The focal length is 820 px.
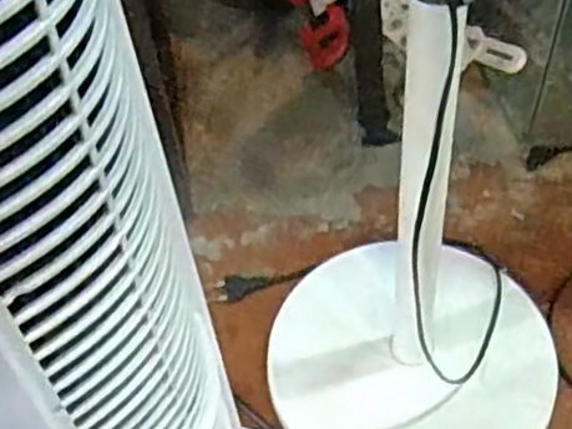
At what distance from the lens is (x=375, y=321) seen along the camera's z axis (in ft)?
2.868

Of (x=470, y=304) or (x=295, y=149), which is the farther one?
(x=295, y=149)

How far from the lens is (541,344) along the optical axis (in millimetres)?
846

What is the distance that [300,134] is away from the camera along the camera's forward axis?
3.574 feet

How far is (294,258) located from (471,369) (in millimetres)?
253

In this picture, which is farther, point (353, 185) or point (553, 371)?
point (353, 185)

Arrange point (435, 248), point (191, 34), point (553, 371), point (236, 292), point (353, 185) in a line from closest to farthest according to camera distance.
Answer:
1. point (435, 248)
2. point (553, 371)
3. point (236, 292)
4. point (353, 185)
5. point (191, 34)

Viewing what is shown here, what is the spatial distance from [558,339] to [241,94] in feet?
1.793

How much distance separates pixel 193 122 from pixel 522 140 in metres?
0.435

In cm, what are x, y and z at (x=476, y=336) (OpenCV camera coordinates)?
(19.7, 12.6, 84.4)

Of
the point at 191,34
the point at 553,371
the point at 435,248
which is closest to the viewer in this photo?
the point at 435,248

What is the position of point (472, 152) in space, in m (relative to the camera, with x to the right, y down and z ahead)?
(0.238, -0.078, 1.036)

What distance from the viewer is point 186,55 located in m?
1.202

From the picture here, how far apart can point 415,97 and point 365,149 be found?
19.46 inches

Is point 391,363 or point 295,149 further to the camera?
point 295,149

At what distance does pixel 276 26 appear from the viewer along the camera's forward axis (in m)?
1.215

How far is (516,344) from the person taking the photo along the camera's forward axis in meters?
0.841

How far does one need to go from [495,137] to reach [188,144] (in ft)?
1.306

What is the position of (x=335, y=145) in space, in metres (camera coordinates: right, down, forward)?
(0.066, -0.090, 1.070)

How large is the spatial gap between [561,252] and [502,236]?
0.227 ft

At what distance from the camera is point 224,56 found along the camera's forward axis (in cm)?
121.9

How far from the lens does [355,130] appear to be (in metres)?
1.085

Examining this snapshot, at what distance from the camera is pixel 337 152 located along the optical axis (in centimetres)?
106.2
